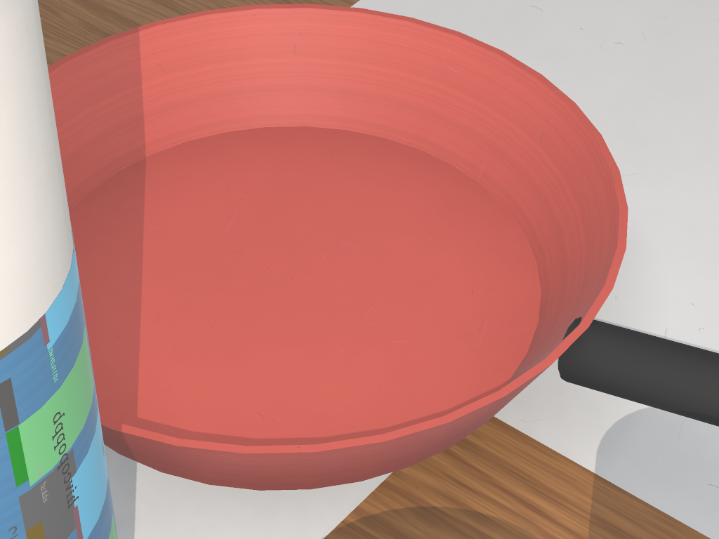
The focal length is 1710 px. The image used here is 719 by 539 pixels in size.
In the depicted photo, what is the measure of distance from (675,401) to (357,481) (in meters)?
0.106

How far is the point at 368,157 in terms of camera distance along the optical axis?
679mm

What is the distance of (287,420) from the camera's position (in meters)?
0.574

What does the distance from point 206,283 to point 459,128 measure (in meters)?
0.122

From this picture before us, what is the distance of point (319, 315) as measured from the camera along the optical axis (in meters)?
0.612

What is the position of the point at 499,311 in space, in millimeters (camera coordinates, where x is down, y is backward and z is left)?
(15, -614, -50)

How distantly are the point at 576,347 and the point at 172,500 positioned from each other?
139 mm

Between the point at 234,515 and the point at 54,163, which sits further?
the point at 234,515

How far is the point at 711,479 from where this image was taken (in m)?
0.561

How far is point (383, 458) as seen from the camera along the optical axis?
0.537 m

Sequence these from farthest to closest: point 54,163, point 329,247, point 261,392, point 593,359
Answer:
point 329,247 > point 261,392 > point 593,359 > point 54,163

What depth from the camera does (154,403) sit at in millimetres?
580

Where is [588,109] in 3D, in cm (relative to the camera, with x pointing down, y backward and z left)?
(-6.6, -71.0, -9.5)

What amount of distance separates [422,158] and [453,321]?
0.307 feet

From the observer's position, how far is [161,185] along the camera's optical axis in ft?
2.185

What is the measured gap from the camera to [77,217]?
2.139 feet

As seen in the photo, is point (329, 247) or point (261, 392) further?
point (329, 247)

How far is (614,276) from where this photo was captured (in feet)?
1.860

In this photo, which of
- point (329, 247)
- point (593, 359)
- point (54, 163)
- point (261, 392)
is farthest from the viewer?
point (329, 247)

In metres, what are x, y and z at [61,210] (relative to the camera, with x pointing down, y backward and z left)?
(-0.014, -0.394, 0.069)

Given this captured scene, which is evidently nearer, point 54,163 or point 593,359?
point 54,163

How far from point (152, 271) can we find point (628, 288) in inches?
6.89
